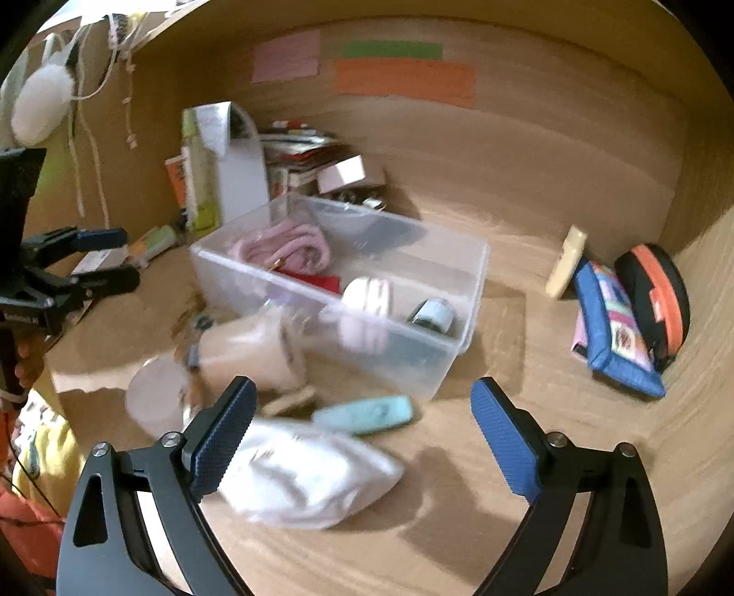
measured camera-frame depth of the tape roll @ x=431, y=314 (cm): 21.4
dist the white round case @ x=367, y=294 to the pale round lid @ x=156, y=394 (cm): 18.1
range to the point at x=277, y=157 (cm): 31.6
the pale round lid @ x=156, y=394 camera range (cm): 16.2
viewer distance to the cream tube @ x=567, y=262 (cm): 28.5
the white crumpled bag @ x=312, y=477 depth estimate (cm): 12.2
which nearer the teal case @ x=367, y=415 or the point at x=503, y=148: teal case @ x=367, y=415
